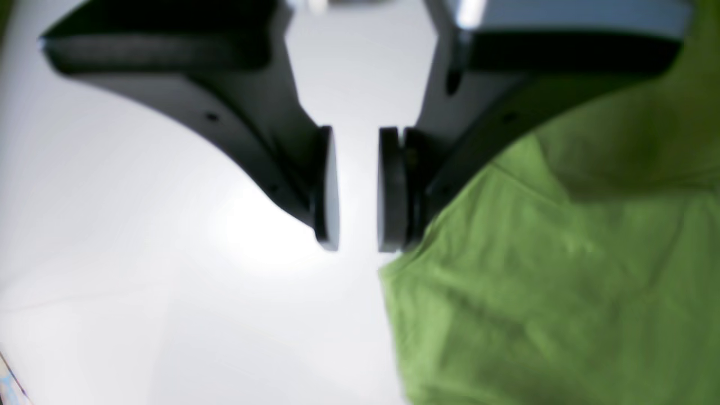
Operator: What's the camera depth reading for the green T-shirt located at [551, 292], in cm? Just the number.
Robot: 18.4
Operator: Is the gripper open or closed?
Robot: The gripper is partly open, with a gap between its fingers.
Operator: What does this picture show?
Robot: A dark two-fingered gripper is above a white surface with a piece of green fabric on it.
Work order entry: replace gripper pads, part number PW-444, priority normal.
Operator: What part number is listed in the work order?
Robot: PW-444
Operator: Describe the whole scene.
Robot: Two dark gripper fingers reach in from the top of the view over a smooth white surface. Green fabric with some folds covers much of the right side, and part of it lies behind the right finger. A small patch of something multicoloured shows at the bottom left corner.
